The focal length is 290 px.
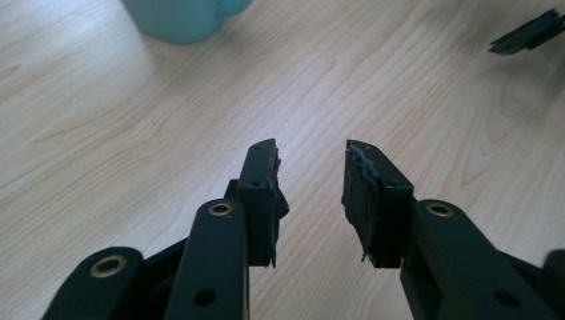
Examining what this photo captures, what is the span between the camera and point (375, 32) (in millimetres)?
245

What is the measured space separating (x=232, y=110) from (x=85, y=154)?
95 mm

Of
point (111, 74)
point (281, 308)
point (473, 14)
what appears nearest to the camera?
point (281, 308)

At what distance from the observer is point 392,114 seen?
0.215 m

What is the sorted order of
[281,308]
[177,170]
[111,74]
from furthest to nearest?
[111,74]
[177,170]
[281,308]

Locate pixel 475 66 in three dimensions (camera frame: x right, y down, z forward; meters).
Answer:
(0.164, -0.080, 0.244)

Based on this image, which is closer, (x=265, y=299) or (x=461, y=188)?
(x=265, y=299)

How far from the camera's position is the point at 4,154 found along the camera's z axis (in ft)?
0.565

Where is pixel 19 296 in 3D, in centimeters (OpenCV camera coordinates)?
(-13.3, 6.9, 14.6)

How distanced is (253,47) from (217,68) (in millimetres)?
34

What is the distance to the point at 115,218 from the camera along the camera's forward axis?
165mm

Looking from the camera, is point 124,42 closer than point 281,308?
No

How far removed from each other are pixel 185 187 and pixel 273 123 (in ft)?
0.235

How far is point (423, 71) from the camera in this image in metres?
0.235

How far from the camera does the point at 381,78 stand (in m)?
0.227

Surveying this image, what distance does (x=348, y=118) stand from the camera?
0.685ft

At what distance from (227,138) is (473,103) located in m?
0.194

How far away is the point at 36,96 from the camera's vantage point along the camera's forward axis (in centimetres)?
18.9

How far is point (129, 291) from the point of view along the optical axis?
0.173ft

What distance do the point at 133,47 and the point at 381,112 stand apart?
189mm

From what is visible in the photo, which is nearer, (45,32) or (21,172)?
(21,172)

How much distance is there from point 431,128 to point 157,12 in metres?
0.208

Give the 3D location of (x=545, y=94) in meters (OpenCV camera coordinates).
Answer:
(0.220, -0.056, 0.241)
